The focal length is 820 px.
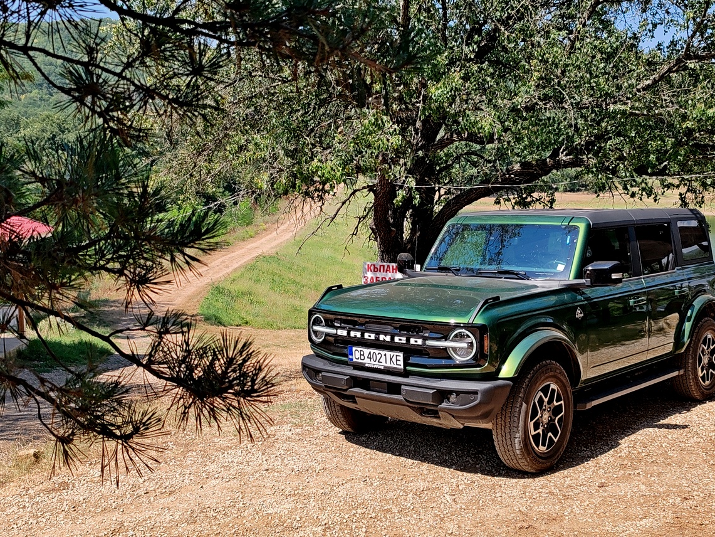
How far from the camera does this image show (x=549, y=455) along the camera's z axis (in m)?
5.95

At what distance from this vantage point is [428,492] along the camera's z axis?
18.5ft

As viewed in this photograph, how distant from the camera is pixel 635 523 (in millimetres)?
4959

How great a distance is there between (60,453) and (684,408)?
5682 millimetres

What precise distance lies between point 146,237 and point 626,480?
411 cm

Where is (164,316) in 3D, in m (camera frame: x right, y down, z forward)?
(-0.77, 0.19, 3.33)

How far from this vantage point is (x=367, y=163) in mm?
10797

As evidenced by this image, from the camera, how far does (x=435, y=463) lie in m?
6.29

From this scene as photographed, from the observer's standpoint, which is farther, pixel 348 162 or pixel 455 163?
pixel 455 163

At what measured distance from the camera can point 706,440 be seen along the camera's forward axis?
261 inches

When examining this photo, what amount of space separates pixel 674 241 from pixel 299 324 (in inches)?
700

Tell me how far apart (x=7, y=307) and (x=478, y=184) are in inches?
385

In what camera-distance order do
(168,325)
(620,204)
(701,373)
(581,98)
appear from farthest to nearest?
(620,204)
(581,98)
(701,373)
(168,325)

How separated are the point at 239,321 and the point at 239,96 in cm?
1210

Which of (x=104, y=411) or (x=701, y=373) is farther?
(x=701, y=373)

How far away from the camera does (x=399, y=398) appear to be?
19.0 ft

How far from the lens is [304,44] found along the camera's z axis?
302 centimetres

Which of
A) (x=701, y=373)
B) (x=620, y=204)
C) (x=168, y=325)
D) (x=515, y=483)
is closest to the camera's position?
(x=168, y=325)

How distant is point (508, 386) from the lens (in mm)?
5566

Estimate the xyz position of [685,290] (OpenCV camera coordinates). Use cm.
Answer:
(313, 21, 766)

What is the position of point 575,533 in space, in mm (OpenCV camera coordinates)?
(1306, 1585, 4844)

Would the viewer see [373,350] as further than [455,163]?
No

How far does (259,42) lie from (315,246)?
1555 inches
